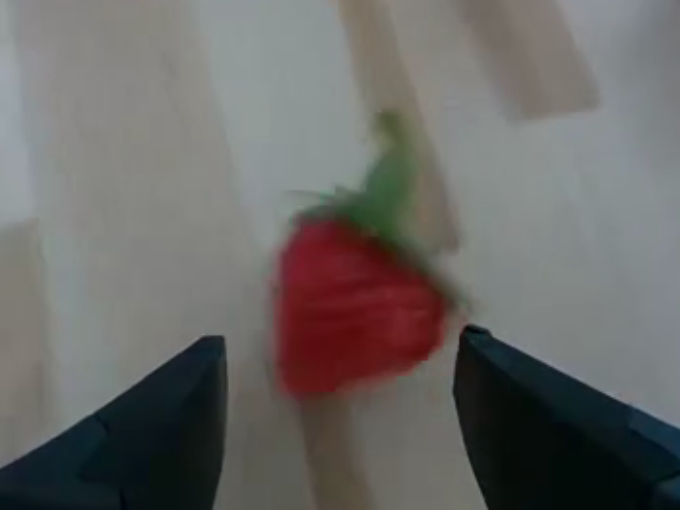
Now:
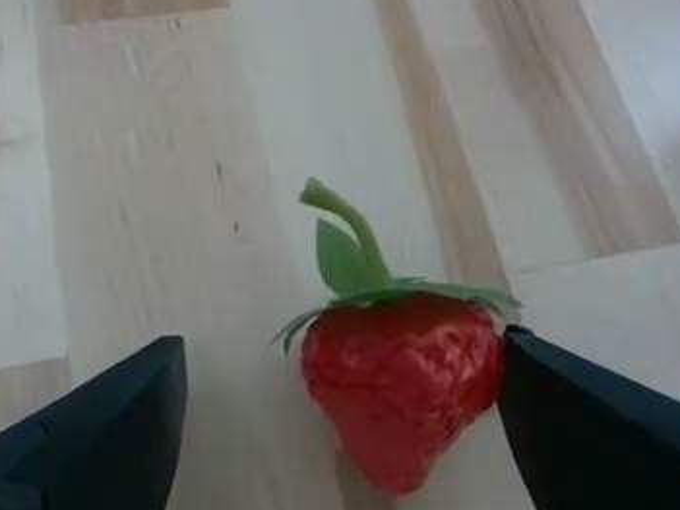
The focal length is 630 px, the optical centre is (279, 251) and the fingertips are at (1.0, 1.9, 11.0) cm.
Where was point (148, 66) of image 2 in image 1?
out of view
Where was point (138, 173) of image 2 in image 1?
[94, 64]
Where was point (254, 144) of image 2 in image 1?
[197, 35]
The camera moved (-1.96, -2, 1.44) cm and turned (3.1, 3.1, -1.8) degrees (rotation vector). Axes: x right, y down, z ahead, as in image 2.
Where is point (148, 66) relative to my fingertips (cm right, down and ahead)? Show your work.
In image 1: out of view, so can't triangulate
Depth by eye ≈ 13.5 cm
Right of the camera = (x - centre x) × depth / focal length = (148 - 279) × 13.5 / 630 = -2.8 cm
Down from the camera = (y - centre y) × depth / focal length = (66 - 251) × 13.5 / 630 = -4.0 cm
From the fingertips = (right, down, depth) - fingertips = (-2.8, -4.0, 13.5) - (1.0, 1.9, 11.0) = (-3.8, -5.9, 2.5) cm
Would the fingertips close on that exact spot? no
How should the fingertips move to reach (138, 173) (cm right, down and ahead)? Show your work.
In image 1: (94, 64)
Lens distortion: small
Corrected for the turn = (94, 64) rotated by (-3.1, -3.1, 1.8) degrees = (65, 91)
Disparity in y = 91 - 173 = -82 px
Pixels from centre = 91 - 251 = -160 px
Depth = (focal length × move down - pixels from centre × move ahead) / disparity = (630 × (-2) - (-160) × 1.44) / (-82) = (-1260 - (-230.4)) / (-82) = -1029.6 / (-82) = 12.6 cm
Right of the camera = (x - centre x) × depth / focal length = (138 - 279) × 12.6 / 630 = -2.8 cm
Down from the camera = (y - centre y) × depth / focal length = (173 - 251) × 12.6 / 630 = -1.6 cm
From the fingertips = (right, down, depth) - fingertips = (-2.8, -1.6, 12.6) - (1.0, 1.9, 11.0) = (-3.8, -3.5, 1.6) cm
Would the fingertips close on that exact spot? no
